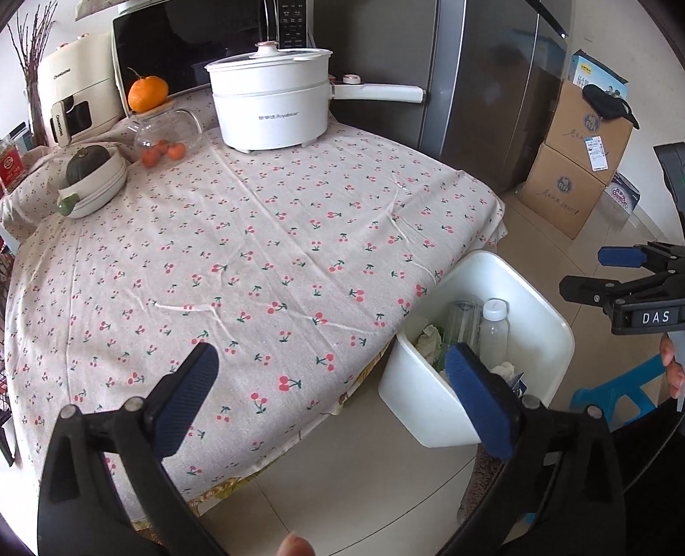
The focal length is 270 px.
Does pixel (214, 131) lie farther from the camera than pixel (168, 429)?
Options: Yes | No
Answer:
Yes
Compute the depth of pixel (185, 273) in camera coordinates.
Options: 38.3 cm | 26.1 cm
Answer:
26.1 cm
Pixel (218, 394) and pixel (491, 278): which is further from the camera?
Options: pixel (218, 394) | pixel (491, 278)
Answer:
pixel (491, 278)
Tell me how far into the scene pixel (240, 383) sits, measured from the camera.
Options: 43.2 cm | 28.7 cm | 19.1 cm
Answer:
19.1 cm
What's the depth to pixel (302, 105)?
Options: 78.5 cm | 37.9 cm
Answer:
37.9 cm
